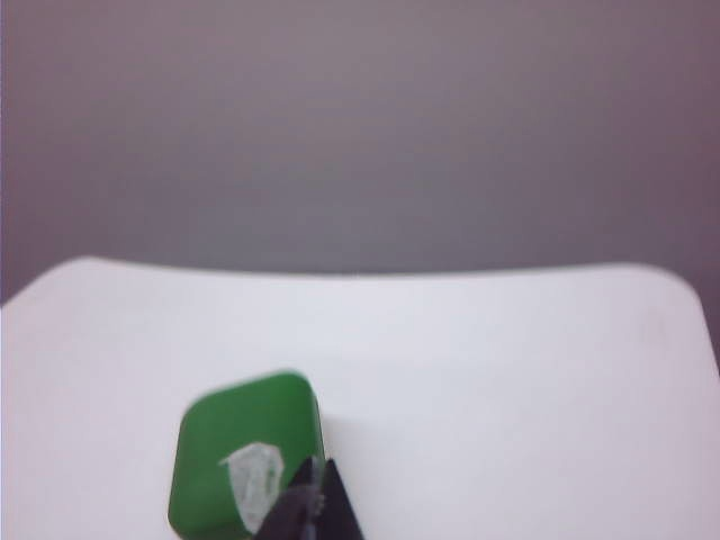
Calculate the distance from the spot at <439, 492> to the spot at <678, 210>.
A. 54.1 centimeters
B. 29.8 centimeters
A
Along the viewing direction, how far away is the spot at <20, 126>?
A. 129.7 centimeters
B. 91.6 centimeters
B
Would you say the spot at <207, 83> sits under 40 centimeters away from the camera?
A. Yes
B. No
B
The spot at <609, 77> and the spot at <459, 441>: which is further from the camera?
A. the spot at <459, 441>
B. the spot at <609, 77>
B
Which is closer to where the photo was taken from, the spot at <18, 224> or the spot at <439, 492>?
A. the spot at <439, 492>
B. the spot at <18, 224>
A
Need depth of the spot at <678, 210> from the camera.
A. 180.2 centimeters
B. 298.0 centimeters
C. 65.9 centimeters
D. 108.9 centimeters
C
